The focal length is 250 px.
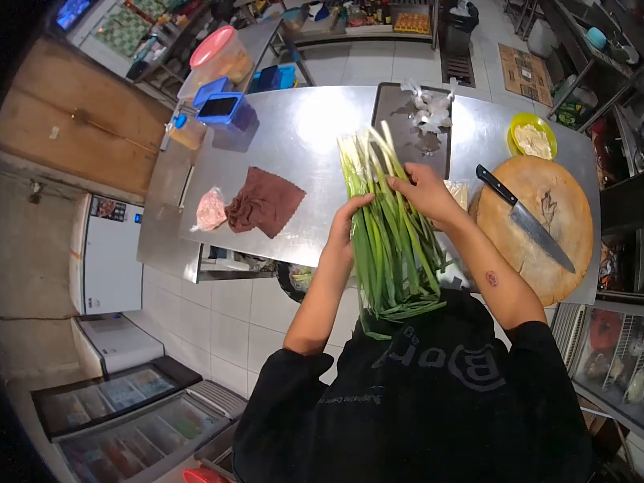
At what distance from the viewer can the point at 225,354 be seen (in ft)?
5.042

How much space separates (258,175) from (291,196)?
0.139 m

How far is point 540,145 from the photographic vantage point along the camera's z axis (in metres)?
0.455

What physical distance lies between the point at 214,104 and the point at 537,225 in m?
1.013

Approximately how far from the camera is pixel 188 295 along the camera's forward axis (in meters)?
1.544

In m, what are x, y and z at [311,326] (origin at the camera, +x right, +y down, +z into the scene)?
(-0.022, 0.150, 0.423)

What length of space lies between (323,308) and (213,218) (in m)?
0.489

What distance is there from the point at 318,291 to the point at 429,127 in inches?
19.46

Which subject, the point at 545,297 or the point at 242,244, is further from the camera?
the point at 242,244

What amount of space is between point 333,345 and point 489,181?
1.643 ft

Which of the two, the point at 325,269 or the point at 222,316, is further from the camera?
the point at 222,316

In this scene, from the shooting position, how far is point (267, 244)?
71.3 cm

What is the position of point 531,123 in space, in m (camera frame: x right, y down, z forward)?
(0.615, -0.369, 0.481)

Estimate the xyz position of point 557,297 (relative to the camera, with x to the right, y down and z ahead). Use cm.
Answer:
(55.4, 13.7, 37.7)

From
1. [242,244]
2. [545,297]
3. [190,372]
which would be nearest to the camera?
[545,297]

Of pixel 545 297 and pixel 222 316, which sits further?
pixel 222 316

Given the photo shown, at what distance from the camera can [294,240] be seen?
0.691 metres

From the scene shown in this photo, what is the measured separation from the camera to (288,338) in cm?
43.2

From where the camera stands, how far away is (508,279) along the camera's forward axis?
284mm

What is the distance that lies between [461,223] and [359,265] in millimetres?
182

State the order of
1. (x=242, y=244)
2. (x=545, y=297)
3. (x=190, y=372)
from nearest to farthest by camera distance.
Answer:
(x=545, y=297) < (x=242, y=244) < (x=190, y=372)

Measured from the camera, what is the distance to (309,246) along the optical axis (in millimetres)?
688

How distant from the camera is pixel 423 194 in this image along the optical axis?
348mm
